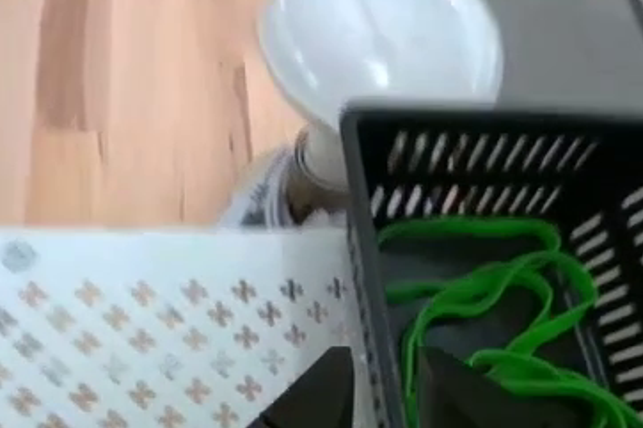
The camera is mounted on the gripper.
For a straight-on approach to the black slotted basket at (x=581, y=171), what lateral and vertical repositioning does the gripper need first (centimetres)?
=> 7.4cm right, 1.9cm up.
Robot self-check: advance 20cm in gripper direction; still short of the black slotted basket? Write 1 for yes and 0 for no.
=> 0
